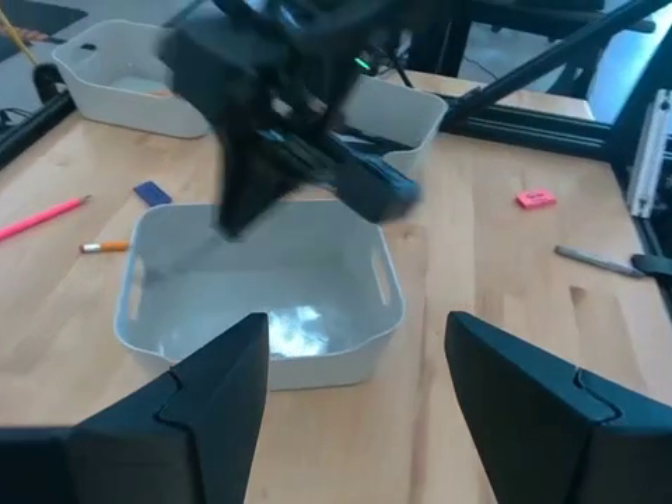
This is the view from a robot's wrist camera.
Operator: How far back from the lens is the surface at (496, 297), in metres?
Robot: 0.441
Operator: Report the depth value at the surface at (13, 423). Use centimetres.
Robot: 31.3
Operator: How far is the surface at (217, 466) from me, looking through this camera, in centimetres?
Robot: 6.8
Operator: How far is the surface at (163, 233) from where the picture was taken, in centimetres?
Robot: 37.6
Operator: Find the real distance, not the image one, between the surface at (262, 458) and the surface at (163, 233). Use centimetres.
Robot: 19.6
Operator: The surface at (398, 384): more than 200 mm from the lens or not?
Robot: Yes.
